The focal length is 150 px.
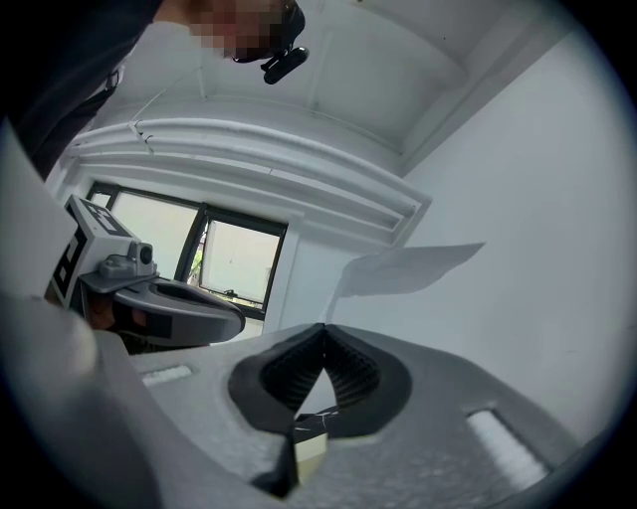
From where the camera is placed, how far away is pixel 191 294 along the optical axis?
122 millimetres

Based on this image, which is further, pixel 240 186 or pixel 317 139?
pixel 317 139

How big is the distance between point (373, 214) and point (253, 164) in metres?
1.241

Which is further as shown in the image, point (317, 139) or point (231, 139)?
point (317, 139)

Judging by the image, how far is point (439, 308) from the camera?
32.36 inches

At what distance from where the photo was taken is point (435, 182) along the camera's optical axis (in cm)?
107.0

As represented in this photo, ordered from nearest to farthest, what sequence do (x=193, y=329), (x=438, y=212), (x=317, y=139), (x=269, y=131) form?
(x=193, y=329) < (x=269, y=131) < (x=438, y=212) < (x=317, y=139)

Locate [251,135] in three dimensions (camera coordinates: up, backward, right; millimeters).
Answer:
(761, -803, -470)

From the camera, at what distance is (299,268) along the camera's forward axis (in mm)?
1227

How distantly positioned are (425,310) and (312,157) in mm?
1421

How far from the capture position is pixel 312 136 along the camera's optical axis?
1448 millimetres

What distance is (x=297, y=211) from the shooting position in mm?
1312

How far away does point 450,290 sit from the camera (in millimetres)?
784

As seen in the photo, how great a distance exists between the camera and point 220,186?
1172 mm

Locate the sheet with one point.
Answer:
(407,268)

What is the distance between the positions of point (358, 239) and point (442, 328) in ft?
3.369

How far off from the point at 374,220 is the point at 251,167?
1318 millimetres

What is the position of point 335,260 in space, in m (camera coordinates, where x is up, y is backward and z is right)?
(-0.097, -1.334, 0.123)
